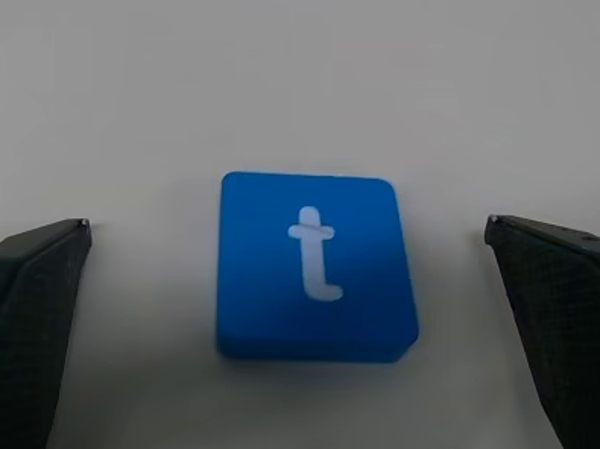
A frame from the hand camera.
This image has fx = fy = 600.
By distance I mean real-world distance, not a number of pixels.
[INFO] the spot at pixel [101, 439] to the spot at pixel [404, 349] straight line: 5.1 cm
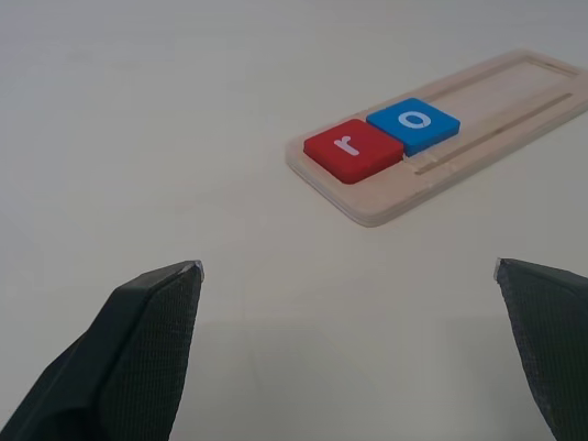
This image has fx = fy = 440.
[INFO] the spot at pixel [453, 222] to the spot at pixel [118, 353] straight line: 12.5 cm
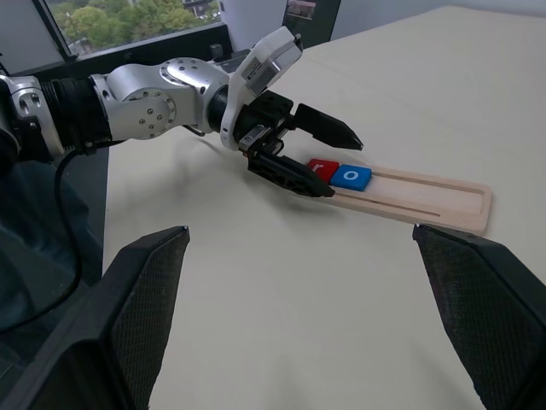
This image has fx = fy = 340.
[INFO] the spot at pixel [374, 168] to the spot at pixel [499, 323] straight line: 26.2 cm
